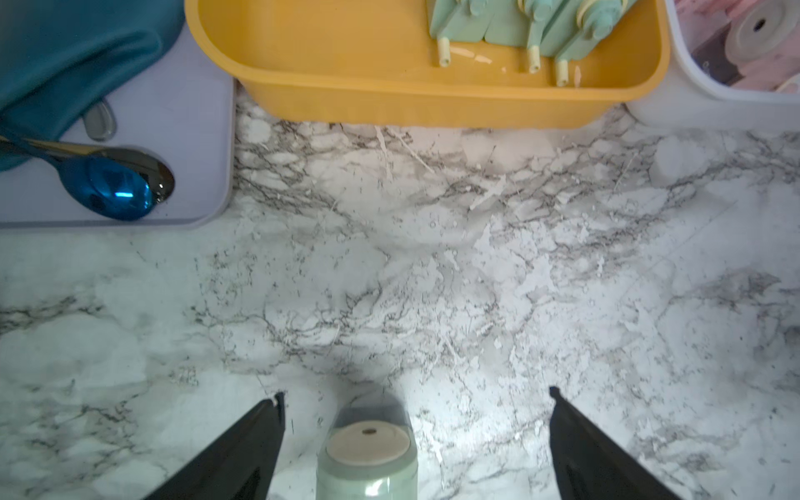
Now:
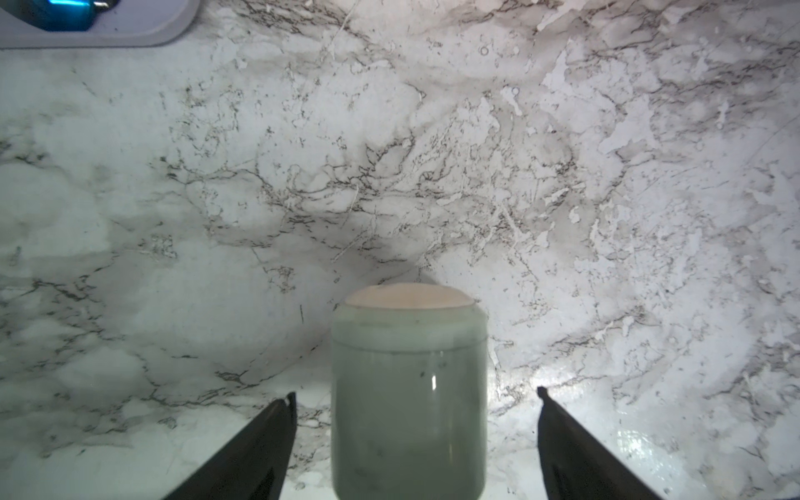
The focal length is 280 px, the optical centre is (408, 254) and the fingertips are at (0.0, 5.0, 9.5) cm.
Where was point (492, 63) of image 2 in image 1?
[438, 233]
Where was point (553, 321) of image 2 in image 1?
[484, 426]
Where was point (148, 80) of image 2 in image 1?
[186, 249]
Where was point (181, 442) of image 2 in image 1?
out of view
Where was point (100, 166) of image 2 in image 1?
[144, 314]
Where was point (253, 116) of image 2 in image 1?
[263, 274]
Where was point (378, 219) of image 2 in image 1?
[353, 350]
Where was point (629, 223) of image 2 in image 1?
[537, 348]
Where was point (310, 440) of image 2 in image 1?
out of view
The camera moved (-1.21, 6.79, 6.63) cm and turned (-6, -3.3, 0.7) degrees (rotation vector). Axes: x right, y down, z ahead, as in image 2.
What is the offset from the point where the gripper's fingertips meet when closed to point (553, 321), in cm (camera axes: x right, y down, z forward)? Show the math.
In image 1: (484, 426)
Lens distortion: small, but non-square pixels can throw off triangulation
Depth ≈ 17.0 cm
Right of the camera ≈ 8.8 cm
Down from the camera ≈ 3.8 cm
From the fingertips = (right, down, depth) - fingertips = (8.8, 3.8, 17.0) - (0.0, 5.0, 9.5) = (8.8, -1.2, 7.5) cm
Between the fingers? no
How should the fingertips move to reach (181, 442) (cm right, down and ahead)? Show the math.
In image 1: out of view, so can't triangulate
Depth ≈ 15.6 cm
Right of the camera ≈ -12.8 cm
Down from the camera ≈ 9.9 cm
From the fingertips = (right, down, depth) - fingertips = (-12.8, 9.9, 15.6) - (0.0, 5.0, 9.5) = (-12.8, 4.9, 6.1) cm
Between the fingers? no
